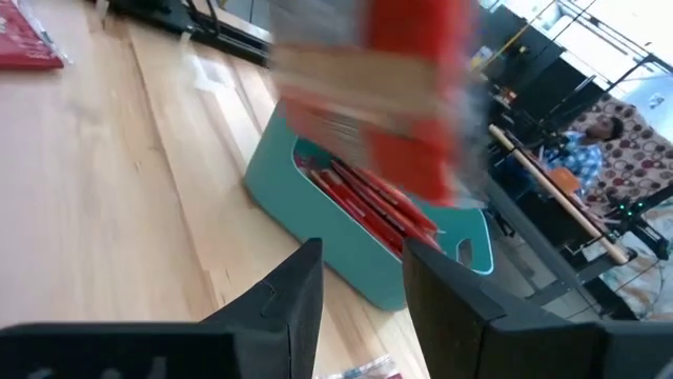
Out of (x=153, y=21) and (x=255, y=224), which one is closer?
(x=255, y=224)

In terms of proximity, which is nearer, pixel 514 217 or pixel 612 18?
pixel 514 217

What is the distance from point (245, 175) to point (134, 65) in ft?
0.62

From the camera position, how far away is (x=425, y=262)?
0.09 m

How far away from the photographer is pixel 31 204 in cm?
22.7

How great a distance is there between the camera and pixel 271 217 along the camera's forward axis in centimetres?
37.0

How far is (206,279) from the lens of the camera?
272mm

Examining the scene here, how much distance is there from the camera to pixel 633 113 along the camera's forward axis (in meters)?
2.85

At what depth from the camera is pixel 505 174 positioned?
2.67m

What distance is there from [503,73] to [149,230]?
3.13 m

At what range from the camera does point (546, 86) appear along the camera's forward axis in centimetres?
285.4

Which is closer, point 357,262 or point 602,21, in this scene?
point 357,262

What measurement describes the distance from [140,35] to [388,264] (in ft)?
1.42

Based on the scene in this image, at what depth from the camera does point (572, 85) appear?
9.276ft

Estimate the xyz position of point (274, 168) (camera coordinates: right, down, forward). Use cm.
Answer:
(-5.9, -2.1, 33.3)

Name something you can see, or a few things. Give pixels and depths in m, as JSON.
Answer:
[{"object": "person", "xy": [589, 137], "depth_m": 2.978}]

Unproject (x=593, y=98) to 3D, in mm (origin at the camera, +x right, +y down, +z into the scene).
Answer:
(2254, -806, 2933)
